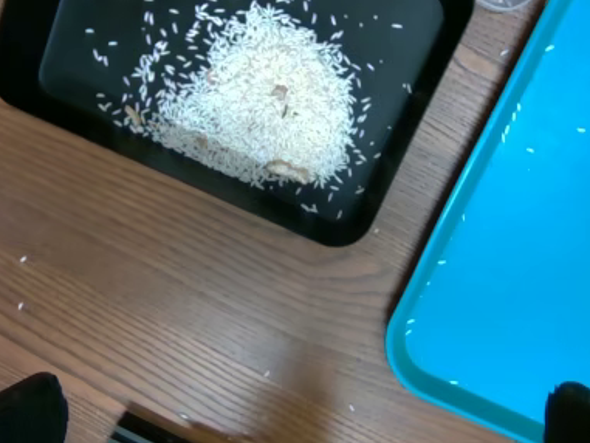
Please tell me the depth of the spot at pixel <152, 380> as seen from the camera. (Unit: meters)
The spot at pixel <152, 380> appears at a camera distance of 0.400 meters.
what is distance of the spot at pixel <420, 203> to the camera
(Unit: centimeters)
The camera sees the spot at pixel <420, 203> at a depth of 35.3 centimeters.
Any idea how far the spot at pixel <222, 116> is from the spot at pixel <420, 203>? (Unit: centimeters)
The actual distance between the spot at pixel <222, 116> and the spot at pixel <420, 203> is close to 15.1 centimeters.
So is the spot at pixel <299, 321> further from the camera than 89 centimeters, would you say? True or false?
False.
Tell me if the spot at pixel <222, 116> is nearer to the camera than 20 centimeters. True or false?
False.
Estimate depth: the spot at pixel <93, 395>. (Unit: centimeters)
Relative to the camera, the spot at pixel <93, 395> sits at a depth of 40.8 centimeters.
